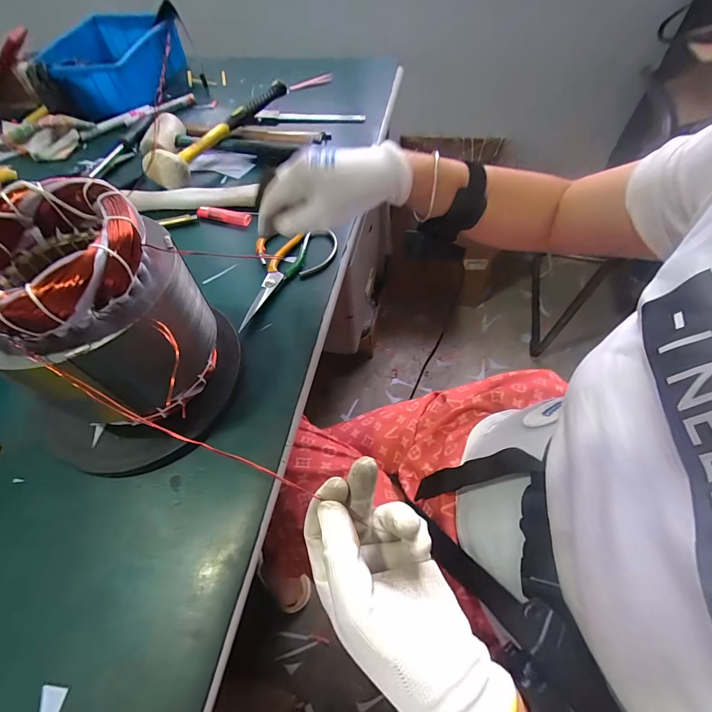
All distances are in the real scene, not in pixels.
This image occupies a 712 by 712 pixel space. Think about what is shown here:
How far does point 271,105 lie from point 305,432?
0.589 m

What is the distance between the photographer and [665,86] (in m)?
0.915

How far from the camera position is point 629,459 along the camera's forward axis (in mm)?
207

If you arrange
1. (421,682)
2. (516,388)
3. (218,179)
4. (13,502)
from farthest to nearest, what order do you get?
1. (218,179)
2. (516,388)
3. (13,502)
4. (421,682)

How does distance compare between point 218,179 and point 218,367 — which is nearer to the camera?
point 218,367

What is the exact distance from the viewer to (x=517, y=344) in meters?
1.306

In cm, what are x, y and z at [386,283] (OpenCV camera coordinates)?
(11.5, -27.8, 134.5)

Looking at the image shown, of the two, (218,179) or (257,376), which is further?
(218,179)

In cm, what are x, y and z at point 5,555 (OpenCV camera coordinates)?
(-27.9, 15.9, 27.8)

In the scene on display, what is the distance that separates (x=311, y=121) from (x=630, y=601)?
0.772 m

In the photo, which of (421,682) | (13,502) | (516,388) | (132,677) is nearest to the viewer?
(421,682)

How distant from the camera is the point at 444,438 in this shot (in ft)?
1.534

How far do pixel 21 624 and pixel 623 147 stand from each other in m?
1.519

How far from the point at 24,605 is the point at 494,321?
139.2cm

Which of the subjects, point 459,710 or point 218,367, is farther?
point 218,367

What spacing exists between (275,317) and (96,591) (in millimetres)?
283

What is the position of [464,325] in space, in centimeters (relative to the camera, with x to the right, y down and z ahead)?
(41.1, -11.9, 136.0)

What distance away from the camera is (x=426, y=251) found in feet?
1.307

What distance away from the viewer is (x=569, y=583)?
0.243 meters

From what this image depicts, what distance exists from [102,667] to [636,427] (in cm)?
37.7

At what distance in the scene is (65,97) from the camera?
25.56 inches

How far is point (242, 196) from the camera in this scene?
502 mm

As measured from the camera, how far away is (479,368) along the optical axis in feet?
4.143
